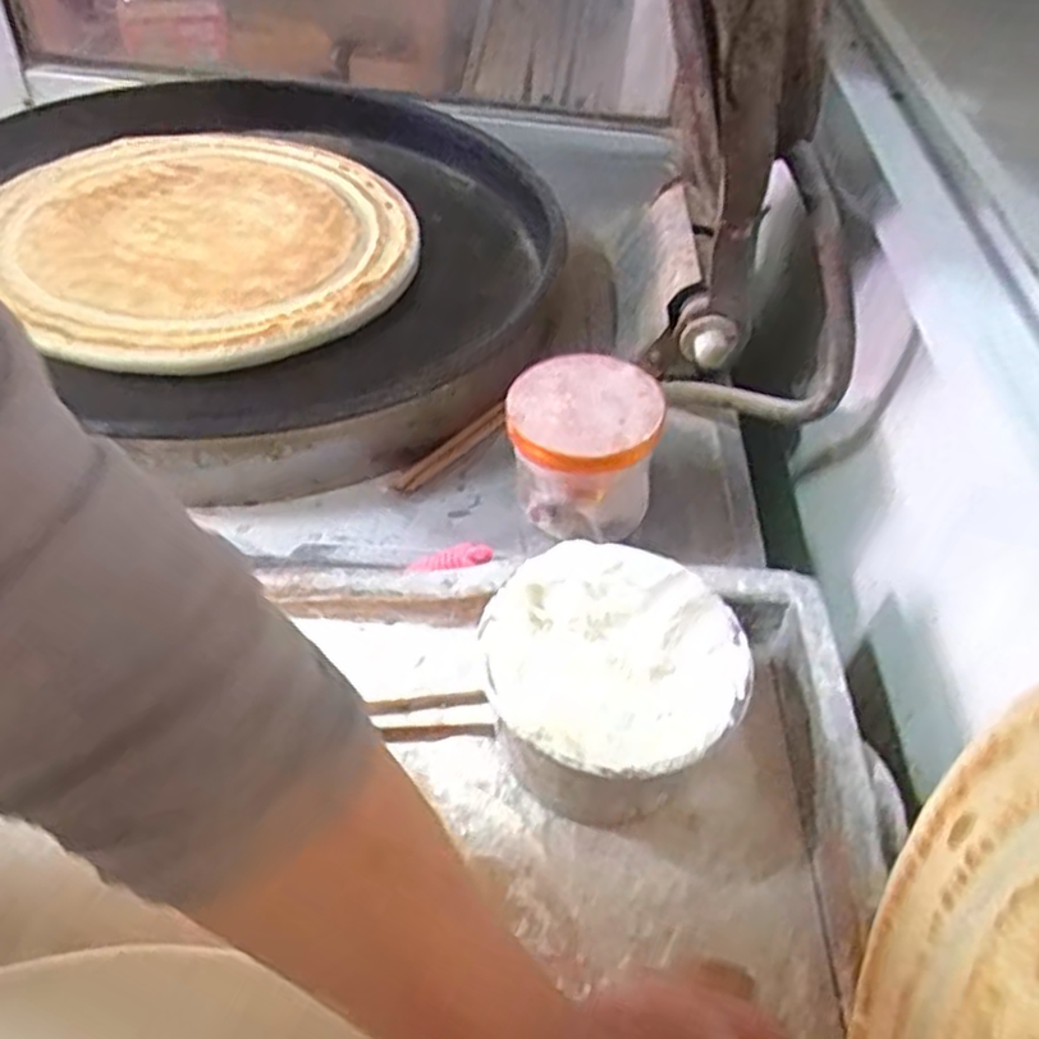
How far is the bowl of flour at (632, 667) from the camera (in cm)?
46.5
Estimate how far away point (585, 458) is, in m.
0.529
